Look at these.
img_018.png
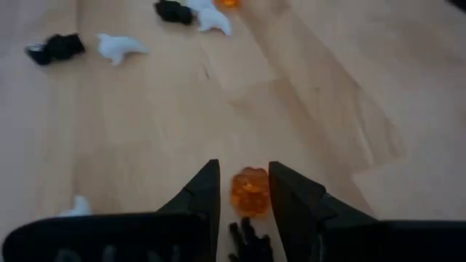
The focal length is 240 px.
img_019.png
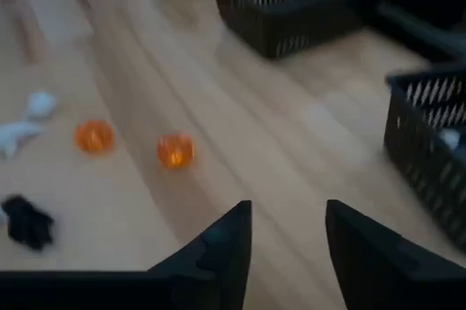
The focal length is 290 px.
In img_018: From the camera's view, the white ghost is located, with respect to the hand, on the left.
